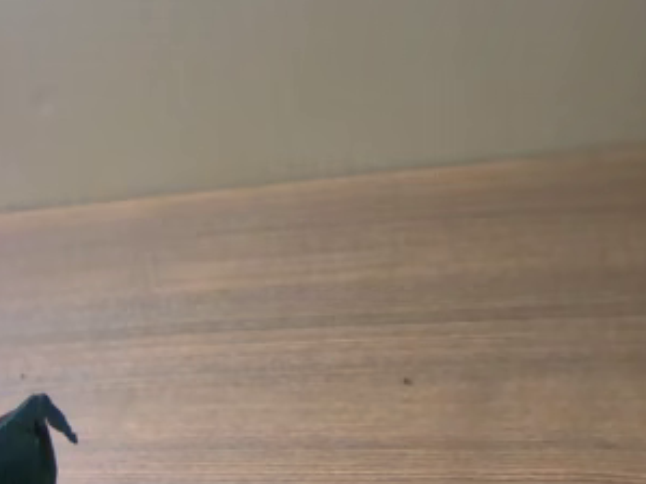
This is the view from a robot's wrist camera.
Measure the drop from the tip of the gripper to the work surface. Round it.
Approximately 19 cm.
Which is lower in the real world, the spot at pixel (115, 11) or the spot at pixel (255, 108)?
The spot at pixel (255, 108).
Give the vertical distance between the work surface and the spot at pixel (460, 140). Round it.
Approximately 2 cm.
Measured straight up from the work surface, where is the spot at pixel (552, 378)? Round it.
Approximately 0 cm.
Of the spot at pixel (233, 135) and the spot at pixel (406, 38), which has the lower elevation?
The spot at pixel (233, 135).
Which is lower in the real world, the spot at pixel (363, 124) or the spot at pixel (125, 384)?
The spot at pixel (125, 384).
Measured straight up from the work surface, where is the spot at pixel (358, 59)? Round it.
Approximately 11 cm.
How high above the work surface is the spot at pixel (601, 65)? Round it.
Approximately 7 cm.
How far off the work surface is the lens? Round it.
Approximately 26 cm.
